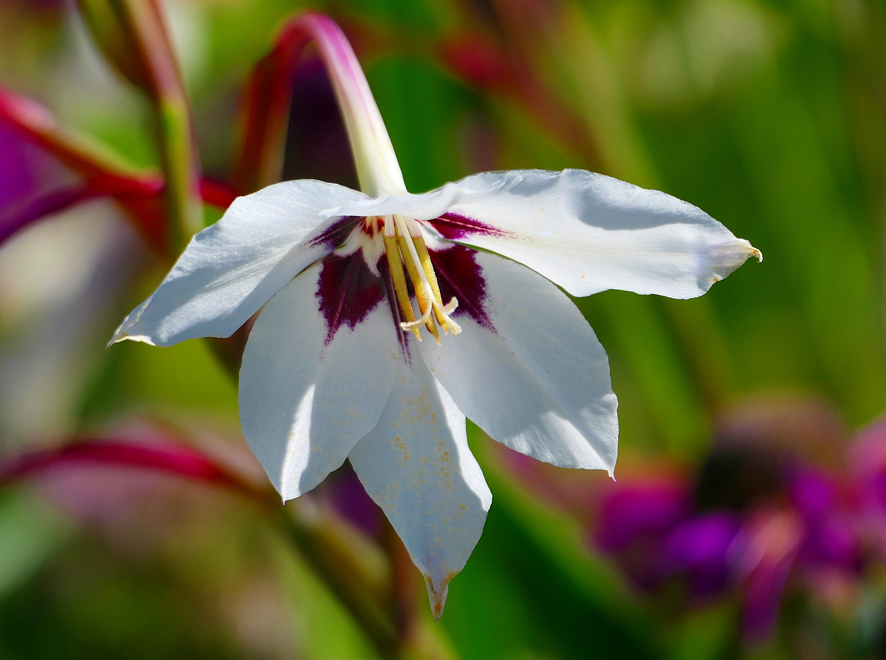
Can u tell how long the yellow anther near 419,275 is
1.8cm
I want to know how far the yellow anther near 419,275 is from the camera.
A) 10.1cm B) 16.6cm C) 6.1cm
B
How much distance lies between the white petal near 600,233 and the yellow anther near 419,275, point to point?
A) 5.9cm B) 3.1cm C) 0.9cm D) 1.6cm
B
